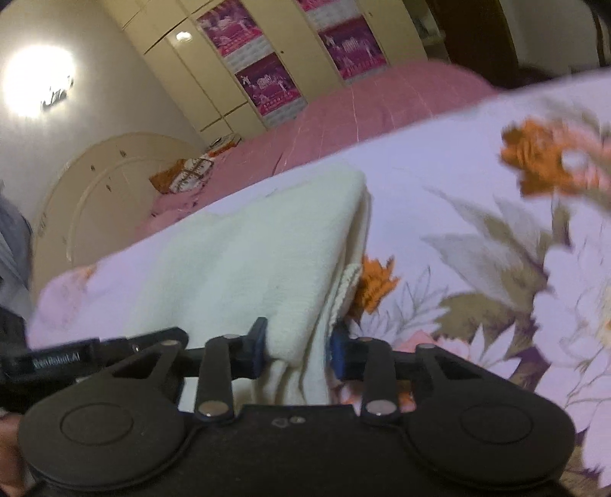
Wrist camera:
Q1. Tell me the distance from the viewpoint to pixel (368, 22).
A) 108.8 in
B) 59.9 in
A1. B)

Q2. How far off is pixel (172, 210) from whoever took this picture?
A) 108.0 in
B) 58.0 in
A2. B)

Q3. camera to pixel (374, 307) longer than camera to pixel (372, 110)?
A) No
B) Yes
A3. A)

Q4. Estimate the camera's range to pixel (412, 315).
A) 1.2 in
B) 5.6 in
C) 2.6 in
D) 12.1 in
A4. B)

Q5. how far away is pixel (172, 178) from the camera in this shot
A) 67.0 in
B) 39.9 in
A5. A)

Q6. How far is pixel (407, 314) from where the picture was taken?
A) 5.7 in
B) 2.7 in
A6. A)

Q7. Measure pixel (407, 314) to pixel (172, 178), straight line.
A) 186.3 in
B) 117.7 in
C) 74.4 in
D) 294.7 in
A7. C)

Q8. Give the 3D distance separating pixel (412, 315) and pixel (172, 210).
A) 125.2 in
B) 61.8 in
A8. B)

